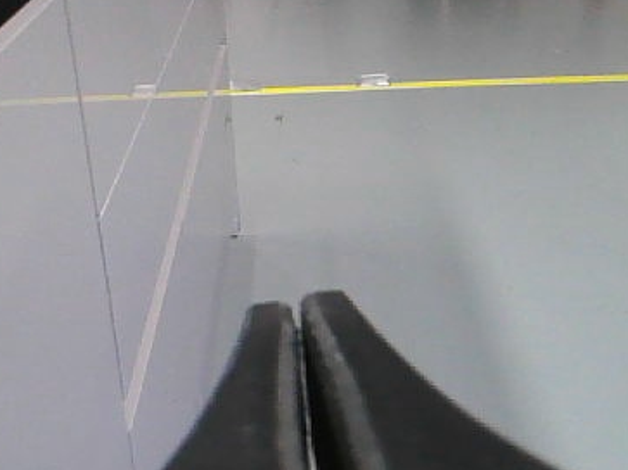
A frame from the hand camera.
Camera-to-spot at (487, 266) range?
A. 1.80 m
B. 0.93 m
A.
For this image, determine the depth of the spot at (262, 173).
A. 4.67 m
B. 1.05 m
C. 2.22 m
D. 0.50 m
C.
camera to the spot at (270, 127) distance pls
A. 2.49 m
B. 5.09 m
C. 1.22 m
A.
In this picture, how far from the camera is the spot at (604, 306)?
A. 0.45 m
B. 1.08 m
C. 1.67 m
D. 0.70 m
C.
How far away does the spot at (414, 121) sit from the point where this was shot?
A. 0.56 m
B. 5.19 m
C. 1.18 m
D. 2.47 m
D.
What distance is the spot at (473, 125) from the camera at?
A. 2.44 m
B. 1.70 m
A.
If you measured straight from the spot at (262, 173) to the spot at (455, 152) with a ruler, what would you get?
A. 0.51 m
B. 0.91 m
A.
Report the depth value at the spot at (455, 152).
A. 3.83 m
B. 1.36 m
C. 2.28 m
C.
